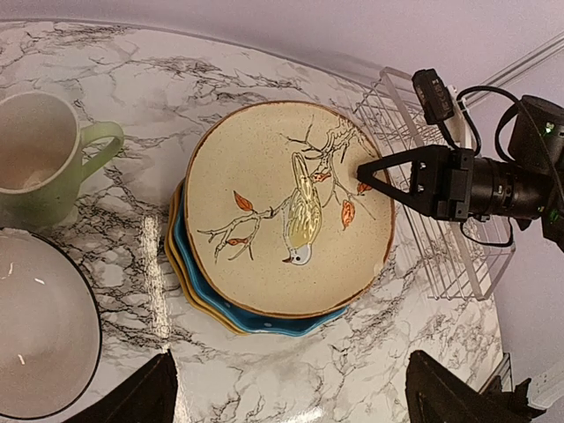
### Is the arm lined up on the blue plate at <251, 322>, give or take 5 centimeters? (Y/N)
N

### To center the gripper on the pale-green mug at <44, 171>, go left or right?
left

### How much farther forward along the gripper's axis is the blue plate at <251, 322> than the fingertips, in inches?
5 inches

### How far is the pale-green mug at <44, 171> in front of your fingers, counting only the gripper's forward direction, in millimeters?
146 millimeters

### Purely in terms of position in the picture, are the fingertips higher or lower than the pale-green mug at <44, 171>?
lower

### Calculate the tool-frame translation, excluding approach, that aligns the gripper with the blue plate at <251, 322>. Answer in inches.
left by 1 inch, down by 4 inches

